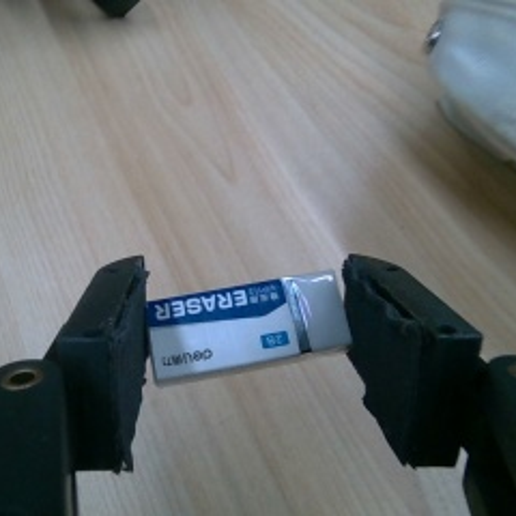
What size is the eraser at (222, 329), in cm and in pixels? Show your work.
Physical span ≈ 3.8 cm
Edges: (149, 344), (343, 306)
Apparent span = √((343 − 149)² + (344 − 306)²) = 198 px
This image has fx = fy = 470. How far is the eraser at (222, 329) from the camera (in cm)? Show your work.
Distance = focal length × physical span / apparent span = 470 × 3.8 / 198 = 9.0 cm
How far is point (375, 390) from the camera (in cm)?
8.2
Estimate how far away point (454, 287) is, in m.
0.180
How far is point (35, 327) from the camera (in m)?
0.175
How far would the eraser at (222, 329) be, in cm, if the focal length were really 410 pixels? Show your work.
Distance = focal length × physical span / apparent span = 410 × 3.8 / 198 = 7.9 cm
